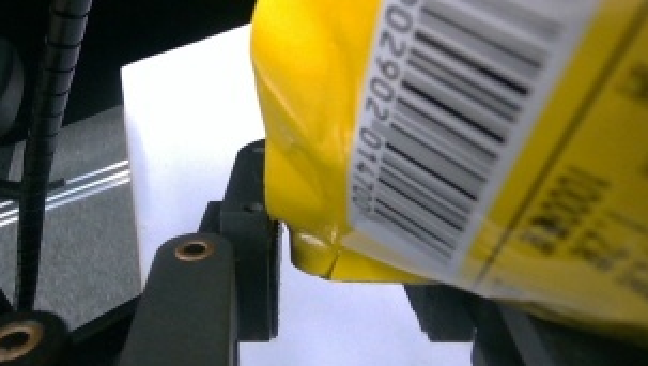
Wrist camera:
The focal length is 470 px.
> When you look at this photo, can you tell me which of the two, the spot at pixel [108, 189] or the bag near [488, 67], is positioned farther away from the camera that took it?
the spot at pixel [108, 189]
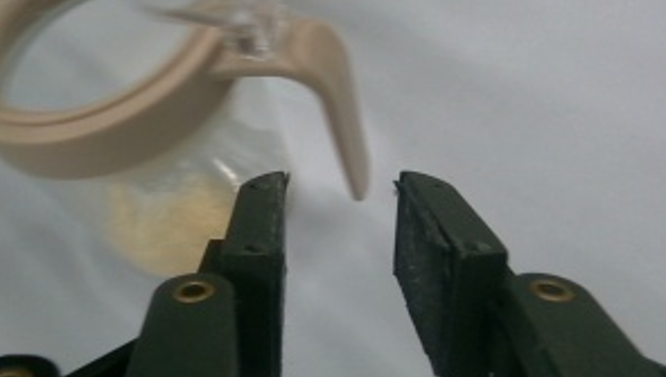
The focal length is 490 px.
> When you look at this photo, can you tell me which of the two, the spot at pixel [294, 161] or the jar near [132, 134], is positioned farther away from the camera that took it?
the spot at pixel [294, 161]
